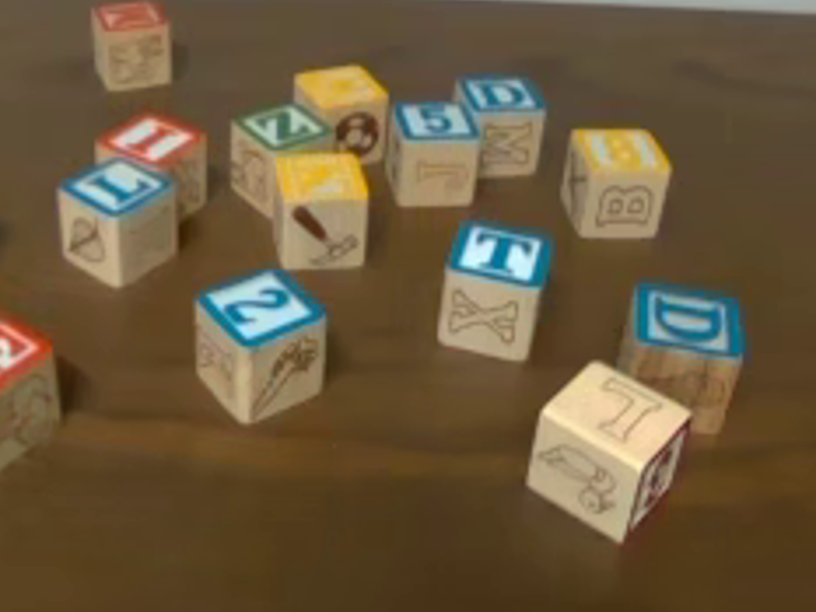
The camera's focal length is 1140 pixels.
Q: Depth reading at the blue-lettered cube at (257, 333)? No need to be exact. Don't use digits.
A: thirteen inches
